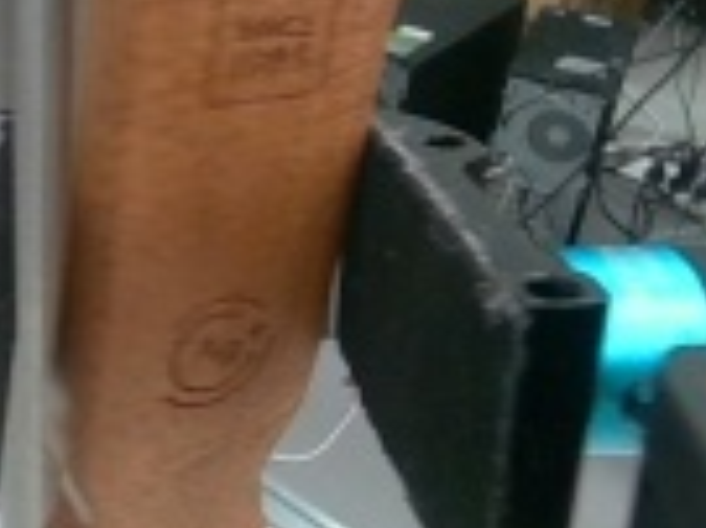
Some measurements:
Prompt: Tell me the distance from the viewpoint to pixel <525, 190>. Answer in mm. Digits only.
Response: 1785

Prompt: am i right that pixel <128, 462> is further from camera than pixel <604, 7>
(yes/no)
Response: No.

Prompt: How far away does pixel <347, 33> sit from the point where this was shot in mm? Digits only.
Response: 90

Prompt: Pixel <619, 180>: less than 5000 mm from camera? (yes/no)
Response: Yes.

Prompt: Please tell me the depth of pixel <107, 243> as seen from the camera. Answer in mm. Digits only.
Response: 88

